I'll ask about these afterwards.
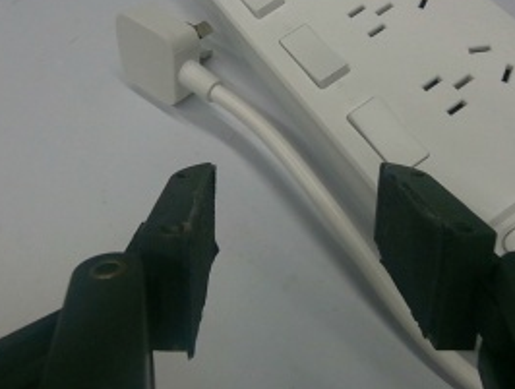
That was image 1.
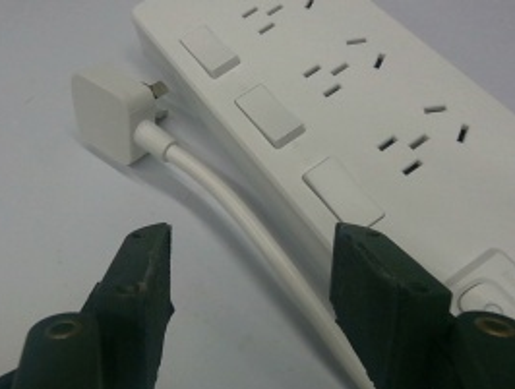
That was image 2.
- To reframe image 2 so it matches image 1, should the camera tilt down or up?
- Down.
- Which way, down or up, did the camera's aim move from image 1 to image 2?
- Up.
